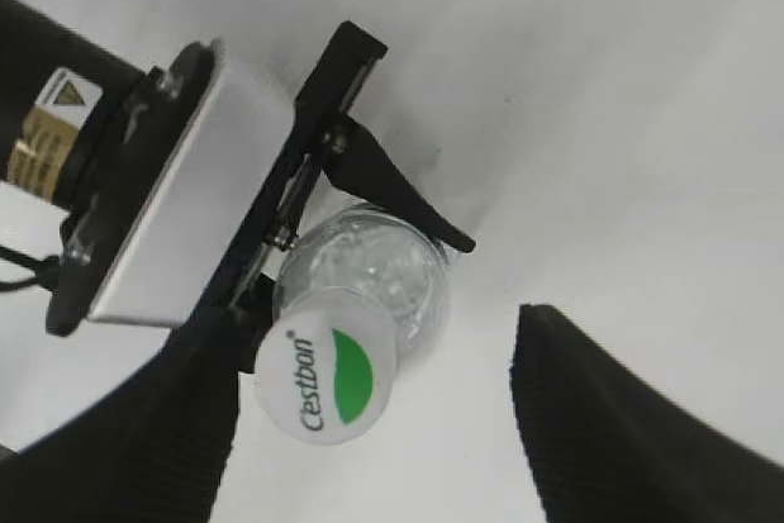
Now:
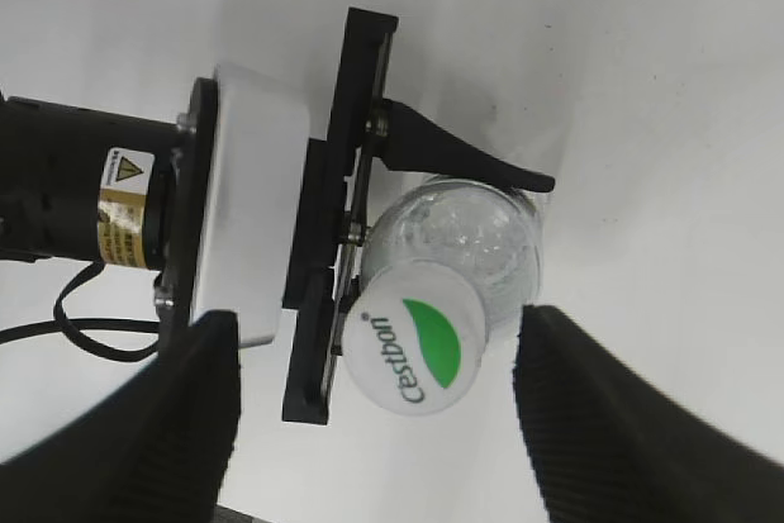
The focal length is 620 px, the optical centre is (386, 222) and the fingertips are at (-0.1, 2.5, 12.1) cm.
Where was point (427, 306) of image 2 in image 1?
[352, 341]
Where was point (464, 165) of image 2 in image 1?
[402, 203]
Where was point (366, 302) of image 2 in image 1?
[294, 320]
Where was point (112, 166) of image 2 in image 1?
[54, 86]
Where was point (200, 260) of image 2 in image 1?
[136, 227]
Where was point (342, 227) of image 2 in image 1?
[272, 227]
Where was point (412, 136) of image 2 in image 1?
[365, 162]
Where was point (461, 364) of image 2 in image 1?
[368, 406]
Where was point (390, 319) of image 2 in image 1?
[314, 344]
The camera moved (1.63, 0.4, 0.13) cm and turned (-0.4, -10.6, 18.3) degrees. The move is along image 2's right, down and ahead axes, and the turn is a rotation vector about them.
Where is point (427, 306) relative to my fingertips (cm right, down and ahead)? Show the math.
Same point in image 1: (352, 341)
Lens distortion: small
Without the rotation = (352, 341) rotated by (0.4, 10.6, -18.3) degrees = (504, 324)
Disparity in x = 504 - 427 = 77 px
Pixels from centre = 504 - 386 = 118 px
Depth = (focal length * move right - pixels from centre * move ahead) / disparity = (620 * 1.63 - 118 * 0.13) / 77 = (1010.6 - 15.34) / 77 = 995.26 / 77 = 12.9 cm
Right of the camera = (x - centre x) * depth / focal length = (427 - 386) * 12.9 / 620 = 0.9 cm
Down from the camera = (y - centre y) * depth / focal length = (306 - 222) * 12.9 / 620 = 1.7 cm
Offset = (right, down, depth) - fingertips = (0.9, 1.7, 12.9) - (-0.1, 2.5, 12.1) = (1.0, -0.8, 0.8) cm
Between the fingers? maybe
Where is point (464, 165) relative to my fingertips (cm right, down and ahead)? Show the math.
Same point in image 1: (402, 203)
Lens distortion: small
Without the rotation = (402, 203) rotated by (0.4, 10.6, -18.3) degrees = (509, 176)
Disparity in x = 509 - 464 = 45 px
Pixels from centre = 509 - 386 = 123 px
Depth = (focal length * move right - pixels from centre * move ahead) / disparity = (620 * 1.63 - 123 * 0.13) / 45 = (1010.6 - 15.99) / 45 = 994.61 / 45 = 22.1 cm
Right of the camera = (x - centre x) * depth / focal length = (464 - 386) * 22.1 / 620 = 2.8 cm
Down from the camera = (y - centre y) * depth / focal length = (165 - 222) * 22.1 / 620 = -2.0 cm
Offset = (right, down, depth) - fingertips = (2.8, -2.0, 22.1) - (-0.1, 2.5, 12.1) = (2.9, -4.5, 10.0) cm
Between the fingers? no
